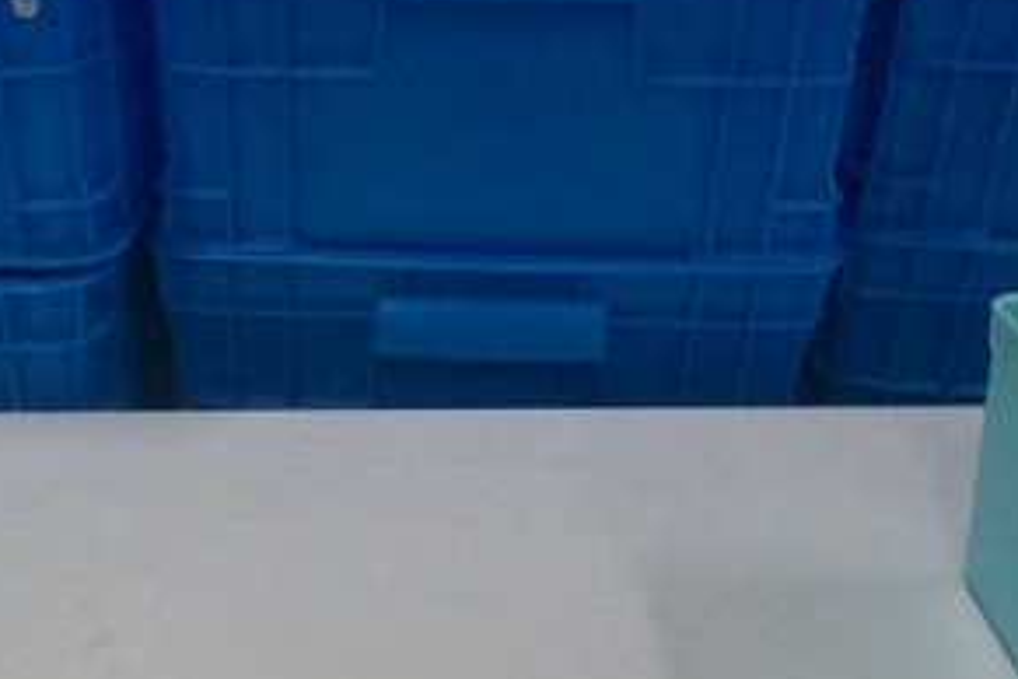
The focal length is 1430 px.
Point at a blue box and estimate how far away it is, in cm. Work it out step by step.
Position in the image: (564, 50)
Edge pixels: (159, 28), (858, 28)
Size in the image = 858 - 159 = 699 px
Actual size: about 29.2 cm
Depth = focal length * actual size / size in the image = 1430 * 29.2 / 699 = 59.7 cm
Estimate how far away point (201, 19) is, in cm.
59.1
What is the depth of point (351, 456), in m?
0.585
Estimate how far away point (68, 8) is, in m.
0.555
